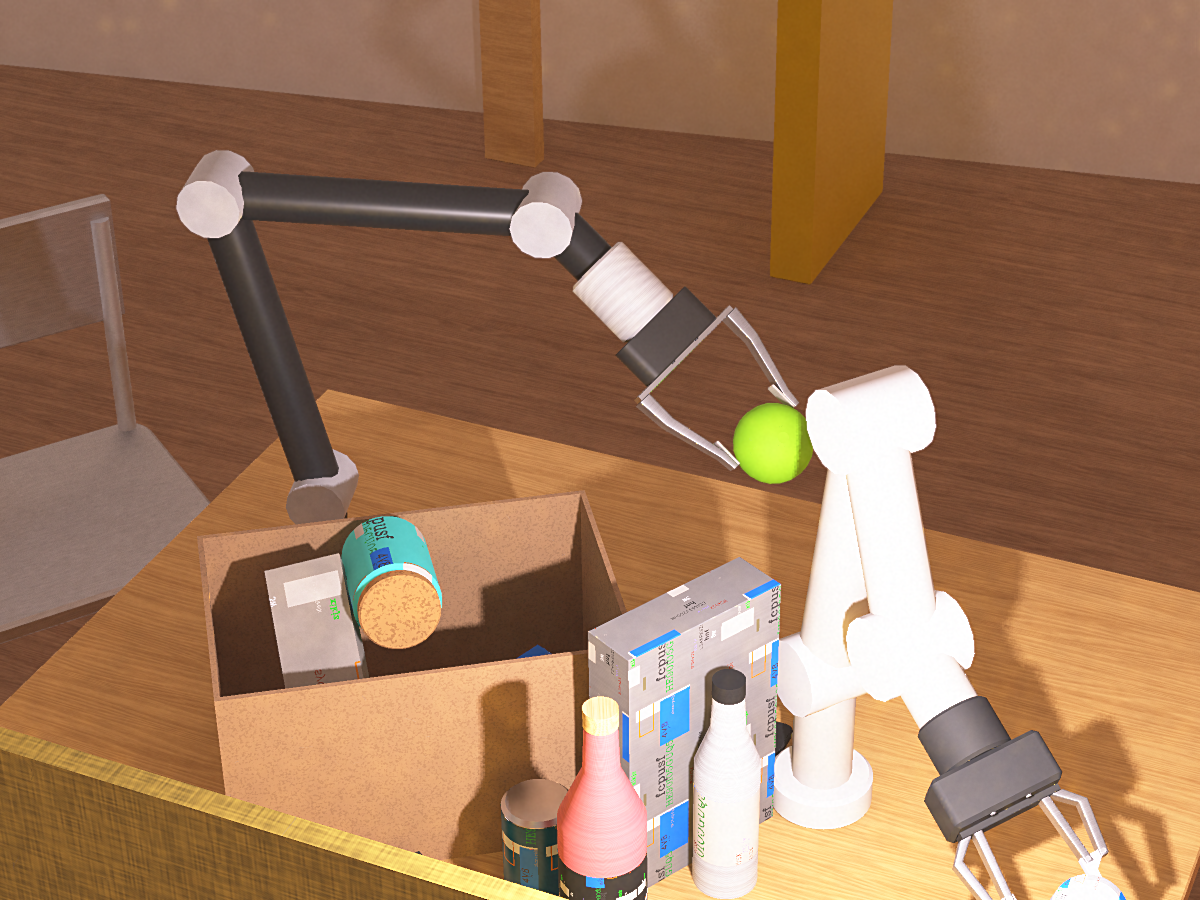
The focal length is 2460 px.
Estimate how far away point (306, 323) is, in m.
5.000
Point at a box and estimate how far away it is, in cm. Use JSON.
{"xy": [676, 692], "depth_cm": 217.0}
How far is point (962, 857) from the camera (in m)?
2.042
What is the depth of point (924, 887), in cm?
226.5
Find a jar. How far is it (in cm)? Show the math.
Position in the image: (392, 582)
Endpoints: (349, 595), (433, 570)
Apparent span = sqrt((433 - 349)^2 + (595 - 570)^2) = 88 px
True span: about 8.1 cm
Depth = focal length * true span / apparent span = 2460 * 8.1 / 88 = 226.4 cm
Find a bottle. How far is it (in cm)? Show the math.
Position in the image: (726, 795)
Endpoints: (693, 783), (759, 784)
Apparent span = sqrt((759 - 693)^2 + (784 - 783)^2) = 66 px
True span: about 5.9 cm
Depth = focal length * true span / apparent span = 2460 * 5.9 / 66 = 219.9 cm
